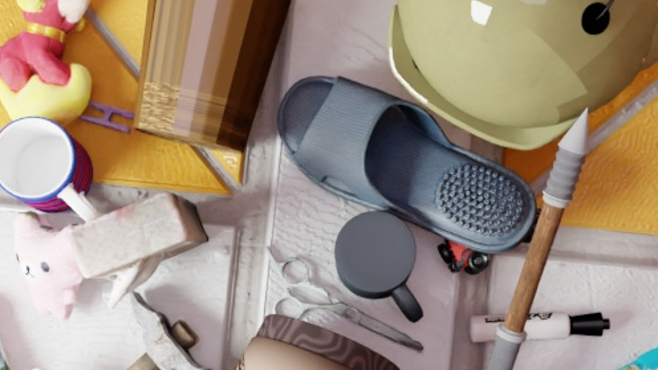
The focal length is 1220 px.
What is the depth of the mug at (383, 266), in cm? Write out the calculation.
Edges: (351, 218), (418, 321)
Physical span parallel to the image plane ≈ 10.9 cm
Apparent span = √((418 − 351)² + (321 − 218)²) = 123 px
Depth = focal length × physical span / apparent span = 1220 × 10.9 / 123 = 108.1 cm
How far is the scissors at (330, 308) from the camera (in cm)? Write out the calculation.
Edges: (270, 248), (423, 349)
Physical span parallel to the image plane ≈ 16.8 cm
Apparent span = √((423 − 270)² + (349 − 248)²) = 183 px
Depth = focal length × physical span / apparent span = 1220 × 16.8 / 183 = 112.0 cm
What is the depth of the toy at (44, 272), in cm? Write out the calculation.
Edges: (33, 212), (62, 319)
Physical span parallel to the image plane ≈ 10.0 cm
Apparent span = √((62 − 33)² + (319 − 212)²) = 111 px
Depth = focal length × physical span / apparent span = 1220 × 10.0 / 111 = 109.9 cm
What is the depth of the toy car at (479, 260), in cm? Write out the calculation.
Edges: (437, 252), (533, 235)
Physical span parallel to the image plane ≈ 8.8 cm
Apparent span = √((533 − 437)² + (252 − 235)²) = 97 px
Depth = focal length × physical span / apparent span = 1220 × 8.8 / 97 = 110.7 cm
